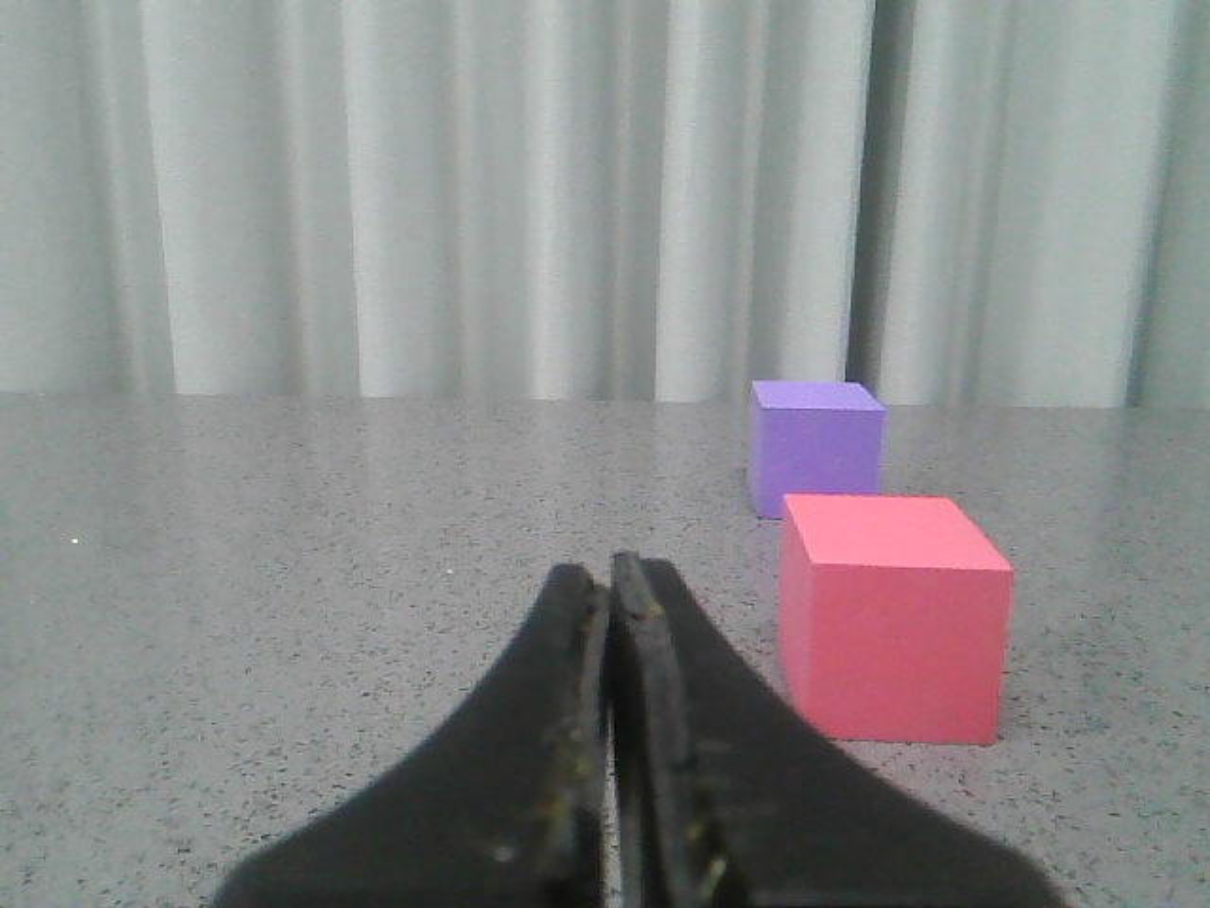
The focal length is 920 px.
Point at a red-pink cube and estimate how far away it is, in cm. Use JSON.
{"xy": [897, 591], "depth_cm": 27.9}
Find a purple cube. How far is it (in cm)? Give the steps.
Position in the image: (817, 430)
Endpoints: (749, 448), (879, 451)
Span in pixels = sqrt((879 - 749)^2 + (451 - 448)^2) = 130 px
Actual span ≈ 6.5 cm
Distance from the camera = focal length * actual span / span in pixels = 920 * 6.5 / 130 = 46.0 cm
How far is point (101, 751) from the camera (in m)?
0.29
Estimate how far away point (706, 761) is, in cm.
7.1
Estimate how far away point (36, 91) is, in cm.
67.9
